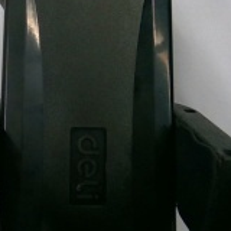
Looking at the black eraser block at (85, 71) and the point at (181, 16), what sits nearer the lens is the black eraser block at (85, 71).
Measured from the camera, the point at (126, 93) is 3.2 inches away.
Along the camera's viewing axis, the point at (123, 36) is 3.2 inches out.
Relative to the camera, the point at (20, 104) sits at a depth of 3.0 inches.
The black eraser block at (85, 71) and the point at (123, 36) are 0.5 inches apart.
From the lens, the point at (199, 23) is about 5.7 inches away.
